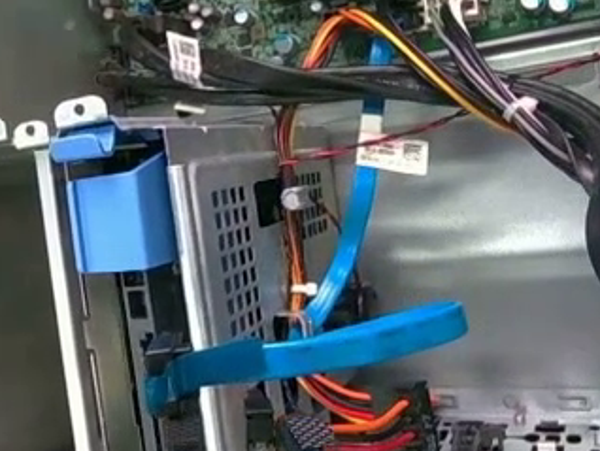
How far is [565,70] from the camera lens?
11.56 inches

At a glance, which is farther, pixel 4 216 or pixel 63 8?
pixel 63 8

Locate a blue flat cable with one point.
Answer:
(351,348)

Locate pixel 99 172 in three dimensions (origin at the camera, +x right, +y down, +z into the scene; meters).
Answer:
(-0.055, -0.015, 0.201)

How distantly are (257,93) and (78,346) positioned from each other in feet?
0.357

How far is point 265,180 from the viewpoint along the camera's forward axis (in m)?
0.261

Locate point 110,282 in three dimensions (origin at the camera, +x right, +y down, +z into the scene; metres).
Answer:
(-0.053, 0.016, 0.205)

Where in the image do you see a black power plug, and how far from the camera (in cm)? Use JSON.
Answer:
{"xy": [421, 436], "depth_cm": 20.5}

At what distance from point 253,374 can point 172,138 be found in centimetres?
7.6

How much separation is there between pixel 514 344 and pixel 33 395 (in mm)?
193

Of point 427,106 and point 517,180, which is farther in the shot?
point 517,180

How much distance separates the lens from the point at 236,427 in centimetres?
21.8

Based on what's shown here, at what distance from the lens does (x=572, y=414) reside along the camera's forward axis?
316 mm

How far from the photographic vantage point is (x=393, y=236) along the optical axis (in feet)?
1.104

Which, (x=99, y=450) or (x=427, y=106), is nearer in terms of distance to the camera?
(x=99, y=450)

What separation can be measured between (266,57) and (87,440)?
181mm

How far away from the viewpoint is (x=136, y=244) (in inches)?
7.72

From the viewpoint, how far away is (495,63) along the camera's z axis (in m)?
0.298

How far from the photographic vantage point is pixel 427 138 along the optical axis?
326 mm
